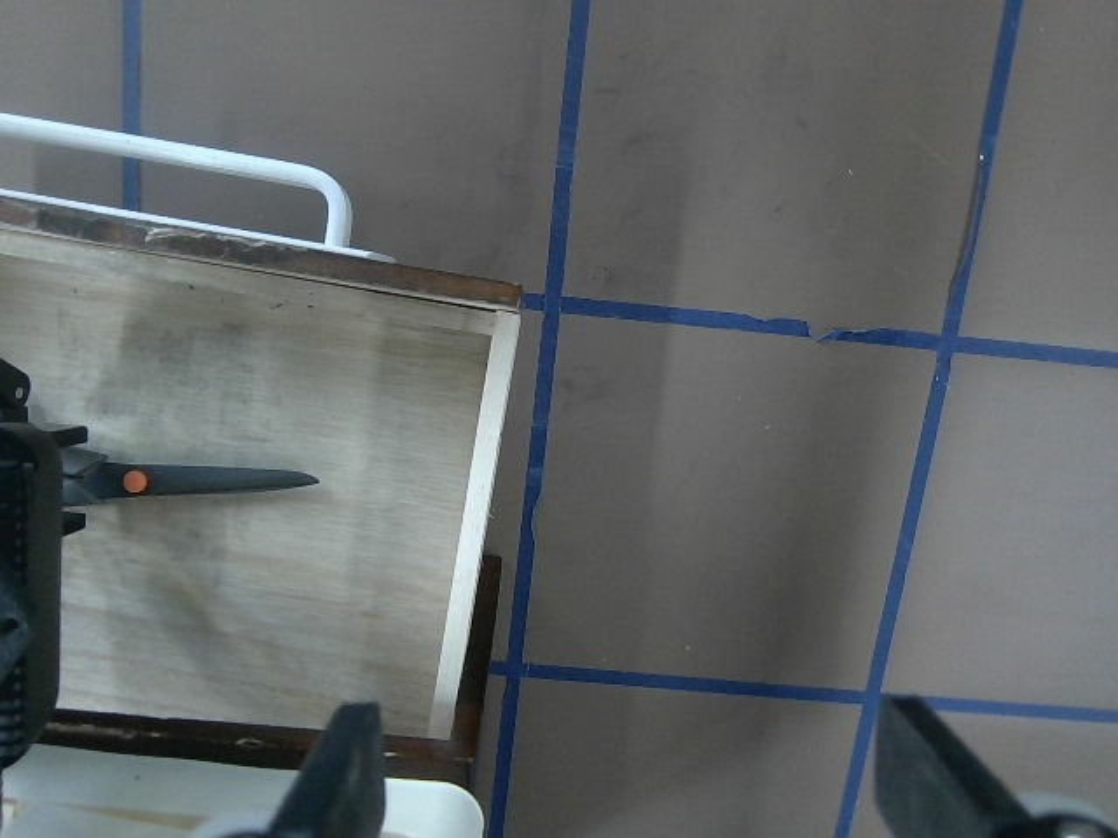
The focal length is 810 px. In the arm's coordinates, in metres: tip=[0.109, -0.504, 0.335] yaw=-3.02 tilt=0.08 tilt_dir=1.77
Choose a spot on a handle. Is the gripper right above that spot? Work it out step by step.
Handle: at (32, 130)
Spot straight below the gripper: (580, 422)
Error right in the picture ≈ -0.219 m
Error up in the picture ≈ 0.149 m
Picture right, in the arm's axes = (cos(yaw), sin(yaw)) = (cos(-3.02), sin(-3.02)) = (-0.993, -0.121)
Picture up, in the arm's axes = (-sin(yaw), cos(yaw)) = (0.121, -0.993)
Move = error right · picture right + error up · picture up = -0.219 · (-0.993, -0.121) + 0.149 · (0.121, -0.993) = (0.235, -0.121) m
Target = tip + move = (0.109, -0.504) + (0.235, -0.121) = (0.344, -0.625) m
Length of the move = √(0.235² + (-0.121)²) = 0.264 m
Lined up (within 0.02 m)? 0.264 ≥ 0.02, so no
